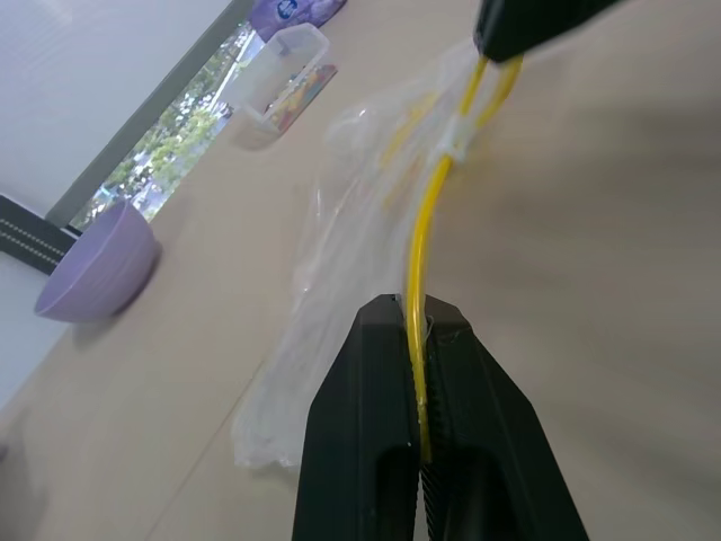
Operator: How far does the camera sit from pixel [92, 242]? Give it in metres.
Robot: 0.489 m from the camera.
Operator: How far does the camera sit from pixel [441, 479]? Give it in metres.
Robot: 0.063 m.
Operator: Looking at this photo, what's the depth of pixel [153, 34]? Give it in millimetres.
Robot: It's roughly 717 mm from the lens.
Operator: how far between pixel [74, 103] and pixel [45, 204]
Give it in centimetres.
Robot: It's about 16.4 cm.
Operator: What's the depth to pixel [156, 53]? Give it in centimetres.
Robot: The depth is 72.8 cm.
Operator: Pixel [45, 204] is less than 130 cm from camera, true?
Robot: Yes
